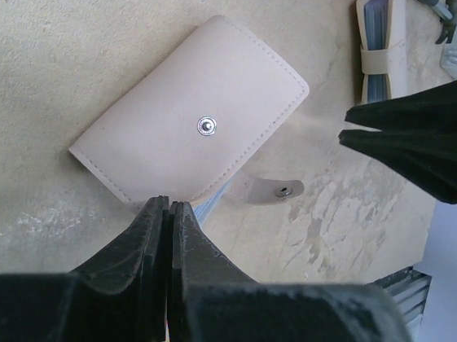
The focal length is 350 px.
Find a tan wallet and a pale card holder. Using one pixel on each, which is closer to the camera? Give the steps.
Tan wallet: pixel (175, 138), depth ~ 16.3 cm
Pale card holder: pixel (381, 12), depth ~ 29.3 cm
Depths: 16.3 < 29.3
Closer to the camera: tan wallet
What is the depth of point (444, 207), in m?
0.62
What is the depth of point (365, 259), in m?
0.43
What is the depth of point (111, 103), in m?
0.17
